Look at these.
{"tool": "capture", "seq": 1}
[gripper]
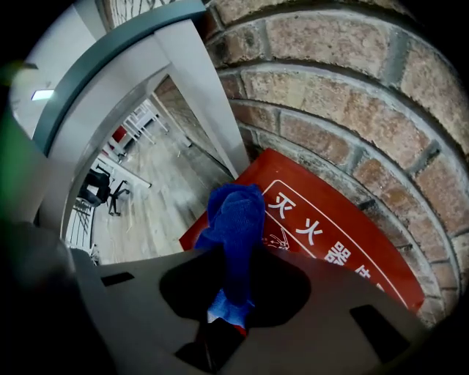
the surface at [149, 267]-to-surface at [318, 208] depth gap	5.8 centimeters
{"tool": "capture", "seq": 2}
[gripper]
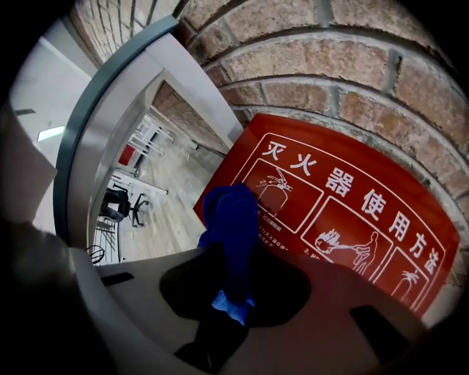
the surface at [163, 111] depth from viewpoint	77.1 centimeters
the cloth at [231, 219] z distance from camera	9.6 centimeters
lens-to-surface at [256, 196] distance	12.2 centimeters
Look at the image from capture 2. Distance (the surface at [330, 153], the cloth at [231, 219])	11.7 centimeters
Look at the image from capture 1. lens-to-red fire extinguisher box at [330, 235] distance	8.4 centimeters
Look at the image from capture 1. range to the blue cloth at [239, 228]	9.2 centimeters
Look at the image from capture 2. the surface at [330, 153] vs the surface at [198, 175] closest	the surface at [330, 153]
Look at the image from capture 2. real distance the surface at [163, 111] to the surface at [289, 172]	118.7 centimeters
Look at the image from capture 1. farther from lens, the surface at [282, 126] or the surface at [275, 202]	the surface at [282, 126]
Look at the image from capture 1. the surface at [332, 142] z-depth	10.7 centimeters
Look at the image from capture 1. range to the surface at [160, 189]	107.8 centimeters
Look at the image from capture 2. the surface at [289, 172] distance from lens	10.9 centimeters
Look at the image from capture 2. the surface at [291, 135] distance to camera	11.6 centimeters
